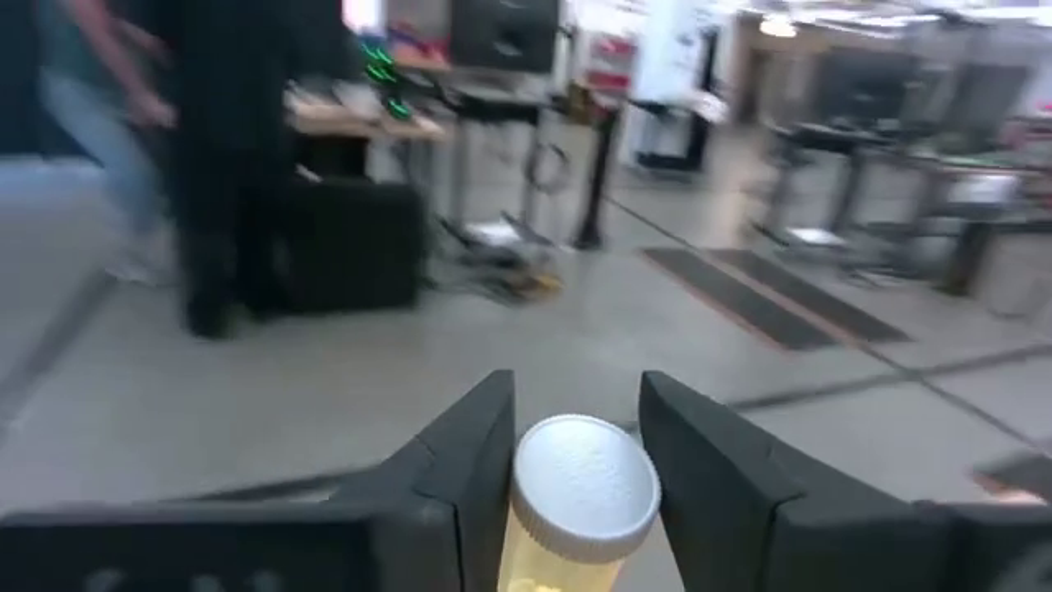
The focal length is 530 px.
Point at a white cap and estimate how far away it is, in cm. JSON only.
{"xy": [585, 487], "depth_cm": 9.0}
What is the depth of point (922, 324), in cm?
311.7
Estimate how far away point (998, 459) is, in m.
2.036
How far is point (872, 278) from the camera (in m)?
3.716
